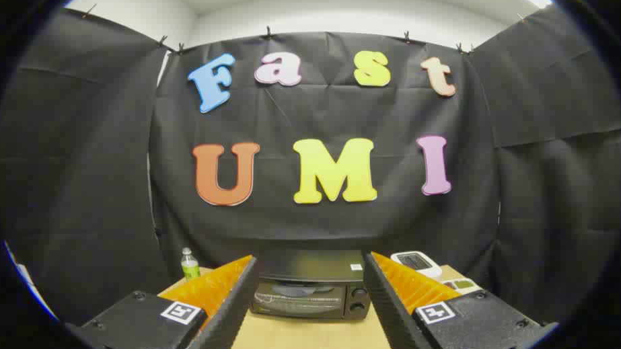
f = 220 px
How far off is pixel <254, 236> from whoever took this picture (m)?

approx. 0.860 m

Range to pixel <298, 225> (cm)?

approx. 87.5 cm

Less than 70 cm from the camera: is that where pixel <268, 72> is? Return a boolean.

false

